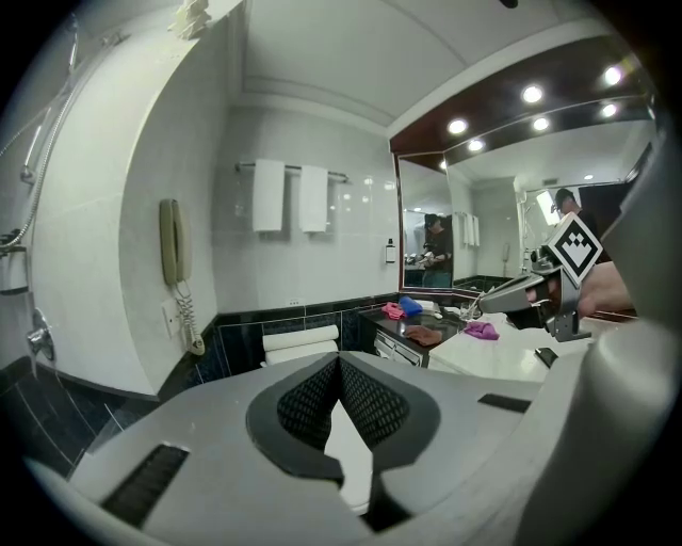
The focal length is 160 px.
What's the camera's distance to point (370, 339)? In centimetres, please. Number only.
92

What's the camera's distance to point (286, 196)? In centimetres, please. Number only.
78

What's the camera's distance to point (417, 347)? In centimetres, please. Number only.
60

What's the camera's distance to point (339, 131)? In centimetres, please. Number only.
86

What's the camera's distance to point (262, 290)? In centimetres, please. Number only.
77

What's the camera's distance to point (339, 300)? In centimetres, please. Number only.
95

